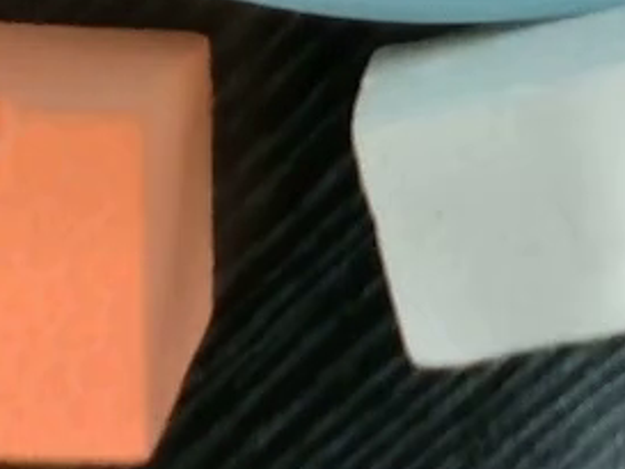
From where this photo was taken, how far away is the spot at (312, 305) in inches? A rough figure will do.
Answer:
7
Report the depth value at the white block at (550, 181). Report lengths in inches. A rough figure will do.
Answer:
5
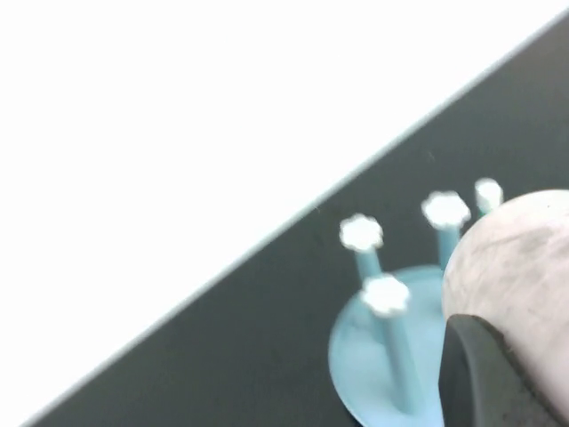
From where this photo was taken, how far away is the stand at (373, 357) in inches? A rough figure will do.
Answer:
20
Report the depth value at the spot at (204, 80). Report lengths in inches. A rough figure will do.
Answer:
21
